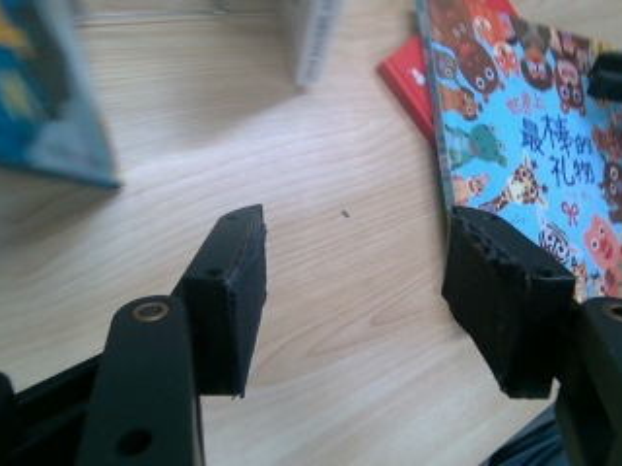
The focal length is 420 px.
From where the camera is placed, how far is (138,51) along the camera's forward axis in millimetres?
237

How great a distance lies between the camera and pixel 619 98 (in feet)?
1.237

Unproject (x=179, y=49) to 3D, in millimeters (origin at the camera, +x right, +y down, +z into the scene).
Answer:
(-77, -108, 248)

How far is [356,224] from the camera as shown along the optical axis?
0.283 m

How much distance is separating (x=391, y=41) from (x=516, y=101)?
0.384 ft

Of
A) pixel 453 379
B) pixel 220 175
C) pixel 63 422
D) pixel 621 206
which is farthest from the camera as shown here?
pixel 621 206

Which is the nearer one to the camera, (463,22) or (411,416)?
(411,416)

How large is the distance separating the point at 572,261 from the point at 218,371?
358mm

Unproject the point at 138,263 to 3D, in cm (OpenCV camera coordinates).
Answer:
(-8.9, 1.6, 22.0)

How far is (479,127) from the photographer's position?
322 millimetres

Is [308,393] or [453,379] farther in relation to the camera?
[453,379]

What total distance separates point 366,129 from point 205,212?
13.1cm

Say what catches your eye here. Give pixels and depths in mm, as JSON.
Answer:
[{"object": "flat books", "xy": [484, 119], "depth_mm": 326}]

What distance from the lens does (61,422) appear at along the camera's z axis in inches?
2.46

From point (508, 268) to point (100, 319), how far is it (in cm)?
19.5

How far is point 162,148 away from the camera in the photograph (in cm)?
23.4

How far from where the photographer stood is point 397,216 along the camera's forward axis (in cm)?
29.9

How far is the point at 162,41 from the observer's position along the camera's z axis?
24.4 centimetres
